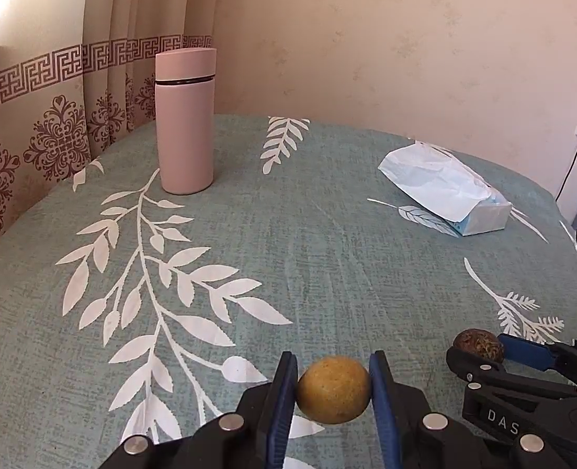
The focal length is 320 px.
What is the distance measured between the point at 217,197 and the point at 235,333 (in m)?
0.180

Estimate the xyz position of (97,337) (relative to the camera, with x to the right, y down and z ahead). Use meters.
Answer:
(-0.137, 0.066, 0.189)

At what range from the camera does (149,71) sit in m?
0.614

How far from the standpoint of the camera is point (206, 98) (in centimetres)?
31.2

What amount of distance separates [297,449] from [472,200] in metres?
0.293

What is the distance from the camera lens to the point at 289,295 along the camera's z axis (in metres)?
0.240

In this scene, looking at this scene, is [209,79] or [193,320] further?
[209,79]

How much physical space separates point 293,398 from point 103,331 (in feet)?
0.537

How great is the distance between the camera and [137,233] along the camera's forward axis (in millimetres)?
281

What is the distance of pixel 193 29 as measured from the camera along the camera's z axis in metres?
0.822

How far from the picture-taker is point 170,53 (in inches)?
10.48

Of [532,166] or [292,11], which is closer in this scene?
[292,11]

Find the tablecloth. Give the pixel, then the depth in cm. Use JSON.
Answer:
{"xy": [232, 258], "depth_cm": 26.7}

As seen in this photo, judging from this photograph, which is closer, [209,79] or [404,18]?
[209,79]

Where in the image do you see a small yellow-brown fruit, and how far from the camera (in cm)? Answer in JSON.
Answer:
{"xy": [334, 390], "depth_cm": 9.8}

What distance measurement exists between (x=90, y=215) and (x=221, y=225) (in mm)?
145

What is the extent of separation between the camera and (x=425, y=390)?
0.580 feet

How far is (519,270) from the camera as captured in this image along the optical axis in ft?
0.945

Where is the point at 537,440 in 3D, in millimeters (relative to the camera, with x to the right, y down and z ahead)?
(58, 47, 47)
